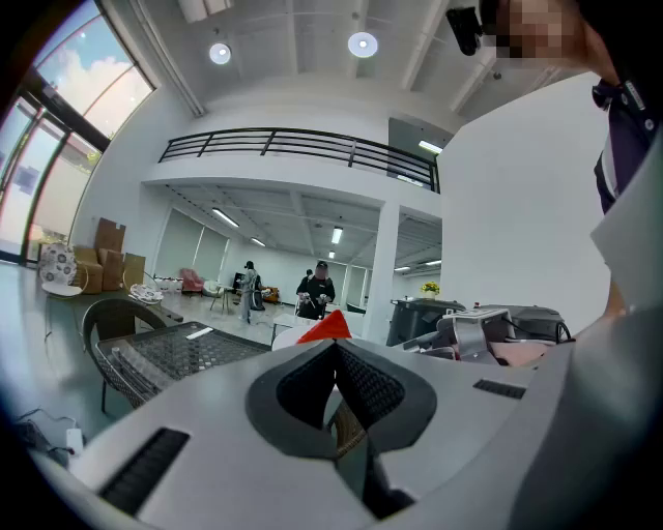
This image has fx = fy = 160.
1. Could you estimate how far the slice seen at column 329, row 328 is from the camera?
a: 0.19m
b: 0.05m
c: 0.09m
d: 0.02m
a
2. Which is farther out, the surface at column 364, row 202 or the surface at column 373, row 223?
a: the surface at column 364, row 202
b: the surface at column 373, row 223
b
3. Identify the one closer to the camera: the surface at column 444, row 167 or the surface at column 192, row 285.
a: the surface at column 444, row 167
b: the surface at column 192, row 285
a
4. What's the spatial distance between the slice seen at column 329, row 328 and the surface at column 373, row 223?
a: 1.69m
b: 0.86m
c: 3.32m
c
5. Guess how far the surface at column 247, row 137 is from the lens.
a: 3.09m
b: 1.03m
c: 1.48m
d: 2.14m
d
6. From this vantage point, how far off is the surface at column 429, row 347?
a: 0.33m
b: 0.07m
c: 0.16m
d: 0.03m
c
